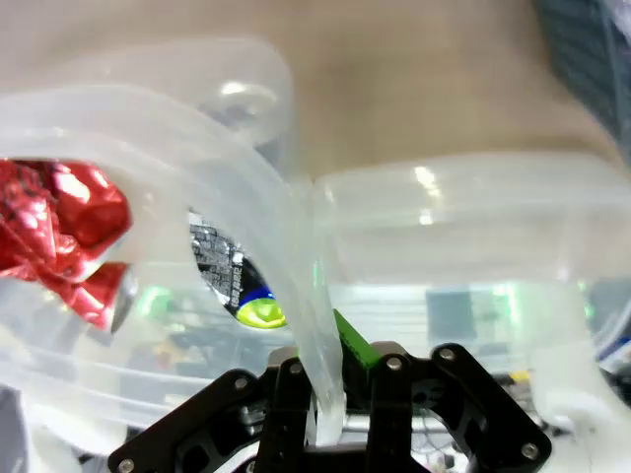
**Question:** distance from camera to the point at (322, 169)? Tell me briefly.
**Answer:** Looks like 32.5 cm.

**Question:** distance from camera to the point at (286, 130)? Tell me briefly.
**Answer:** Looks like 29.8 cm.

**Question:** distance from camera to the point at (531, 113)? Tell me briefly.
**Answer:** Looks like 25.0 cm.

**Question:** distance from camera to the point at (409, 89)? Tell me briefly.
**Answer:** Looks like 26.1 cm.

